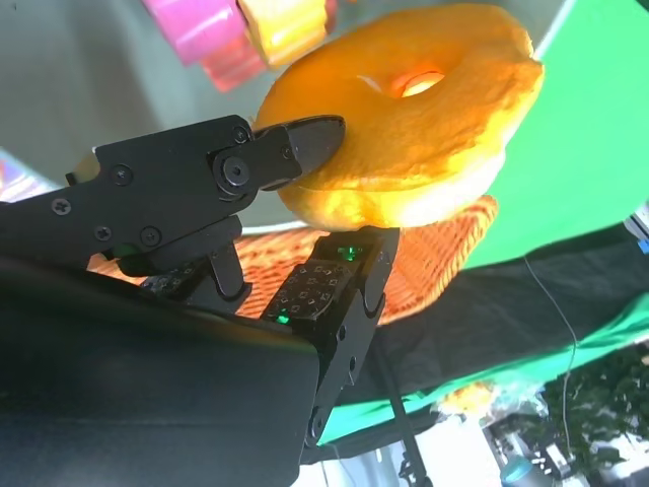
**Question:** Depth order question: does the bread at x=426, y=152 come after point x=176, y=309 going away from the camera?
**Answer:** Yes.

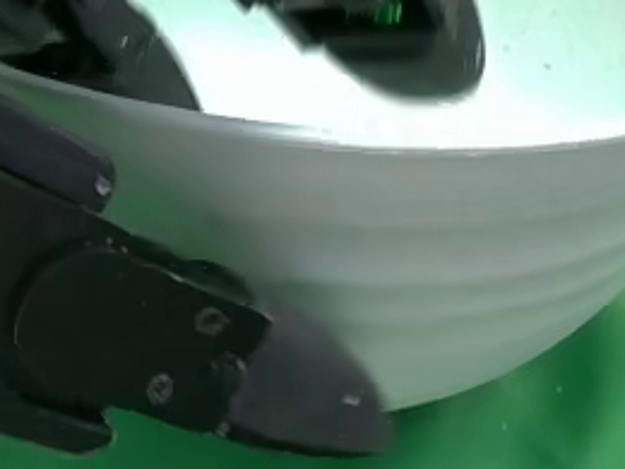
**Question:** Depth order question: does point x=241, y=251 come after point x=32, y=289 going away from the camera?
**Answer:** Yes.

